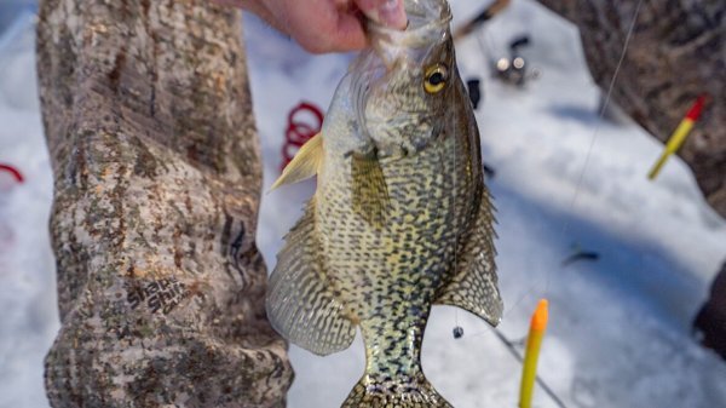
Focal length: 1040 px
So how far is the fishing reel at (516, 64) from the surface at (311, 88)? Tell me briefly.
Answer: Roughly 0.28 meters in a straight line.
How far into the scene is the fishing reel, counting from the camera? Tell me briefly.
Answer: That's 1.36 meters.
When you look at this photo, can you tell me which of the two, the surface at (638, 340) or the surface at (269, 62), is positioned farther away from the camera that took it? Tell me briefly.
Answer: Probably the surface at (269, 62).
How far from the camera would you say the surface at (22, 44) is? Tell me briefly.
Answer: The surface at (22, 44) sits about 1.25 meters away.
Would you say the surface at (311, 88) sits under 0.7 meters away from the camera?
Answer: Nope.
